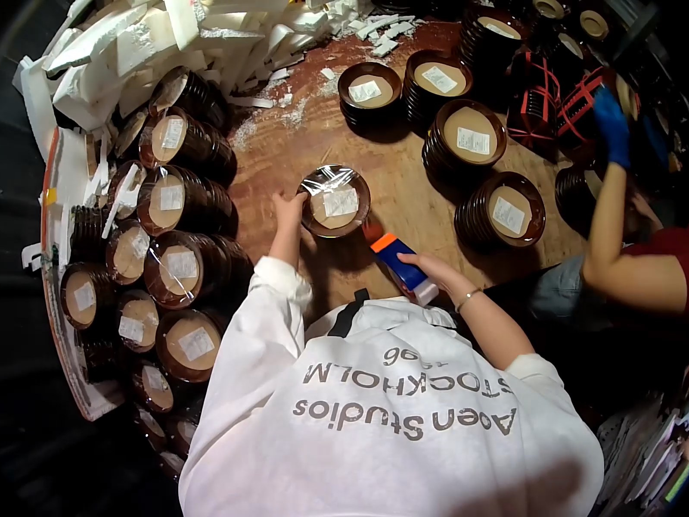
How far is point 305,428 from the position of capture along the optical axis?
0.189 meters

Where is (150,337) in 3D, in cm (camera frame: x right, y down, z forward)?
(-43.2, 17.4, 45.3)

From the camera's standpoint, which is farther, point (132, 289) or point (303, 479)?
point (132, 289)

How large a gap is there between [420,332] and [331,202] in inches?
12.63

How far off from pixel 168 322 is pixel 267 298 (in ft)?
0.778

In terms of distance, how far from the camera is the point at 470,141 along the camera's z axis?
445 millimetres

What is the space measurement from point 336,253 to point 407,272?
0.196 m

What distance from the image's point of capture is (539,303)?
0.634m

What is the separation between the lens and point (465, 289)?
1.330 ft

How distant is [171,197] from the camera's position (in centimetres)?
45.6

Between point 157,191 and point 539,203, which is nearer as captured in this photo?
point 539,203

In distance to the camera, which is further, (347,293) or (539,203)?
(347,293)

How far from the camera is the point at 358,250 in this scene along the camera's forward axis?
62.1 cm

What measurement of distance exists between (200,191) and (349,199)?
0.314 m

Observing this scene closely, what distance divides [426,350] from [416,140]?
0.526 meters

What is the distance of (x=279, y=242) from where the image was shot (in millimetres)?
424

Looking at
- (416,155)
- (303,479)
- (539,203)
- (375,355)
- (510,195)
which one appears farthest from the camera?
(416,155)

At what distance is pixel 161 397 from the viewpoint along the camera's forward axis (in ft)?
1.560

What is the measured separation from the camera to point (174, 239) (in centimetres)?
41.0

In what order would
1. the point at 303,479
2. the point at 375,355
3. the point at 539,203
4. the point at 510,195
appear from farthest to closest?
the point at 510,195 > the point at 539,203 > the point at 375,355 > the point at 303,479

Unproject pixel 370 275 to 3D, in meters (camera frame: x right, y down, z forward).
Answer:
(0.061, 0.040, 0.617)

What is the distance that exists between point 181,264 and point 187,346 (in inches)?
6.39

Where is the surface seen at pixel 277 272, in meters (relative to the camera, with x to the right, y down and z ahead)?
(-0.096, 0.020, 0.372)
